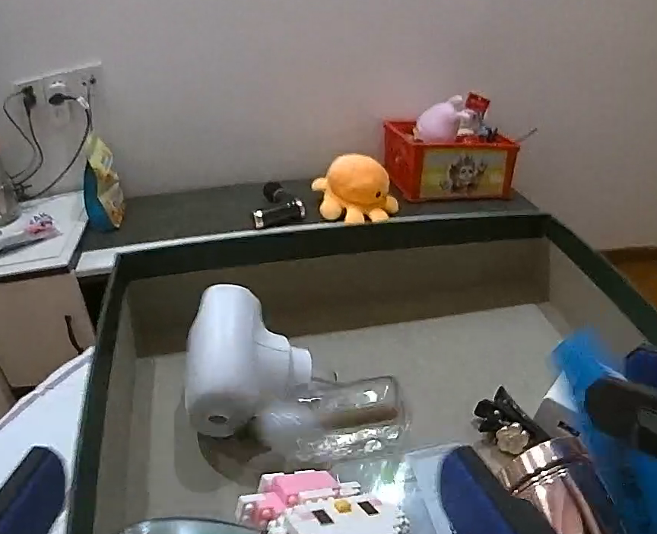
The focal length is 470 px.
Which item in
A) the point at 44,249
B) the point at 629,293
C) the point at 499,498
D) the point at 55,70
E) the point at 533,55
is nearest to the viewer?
the point at 499,498

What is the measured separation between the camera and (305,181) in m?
1.262

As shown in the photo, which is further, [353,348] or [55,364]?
[55,364]

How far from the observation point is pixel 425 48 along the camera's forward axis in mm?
1187

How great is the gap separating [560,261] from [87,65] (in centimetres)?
114.0

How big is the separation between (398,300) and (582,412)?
0.513 feet

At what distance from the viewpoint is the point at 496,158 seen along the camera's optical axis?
1.163 m

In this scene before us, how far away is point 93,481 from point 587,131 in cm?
174.7

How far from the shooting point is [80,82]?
39.40 inches

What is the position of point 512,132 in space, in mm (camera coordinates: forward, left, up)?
(1380, -596, 432)

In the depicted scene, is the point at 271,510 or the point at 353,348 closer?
the point at 271,510

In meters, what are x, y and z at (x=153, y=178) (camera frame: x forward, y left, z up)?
(1.193, 0.462, 0.248)

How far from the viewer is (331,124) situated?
1.244m

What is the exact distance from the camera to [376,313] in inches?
10.93

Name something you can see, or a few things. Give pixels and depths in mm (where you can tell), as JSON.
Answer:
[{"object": "clear glass bottle", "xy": [347, 422]}, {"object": "dark-rimmed tray", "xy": [89, 426], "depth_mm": 145}, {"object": "white dryer-shaped gadget", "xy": [230, 361], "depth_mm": 183}]

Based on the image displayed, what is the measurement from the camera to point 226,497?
174mm

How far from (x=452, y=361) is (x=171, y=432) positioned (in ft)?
0.503

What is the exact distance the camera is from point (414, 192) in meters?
1.163
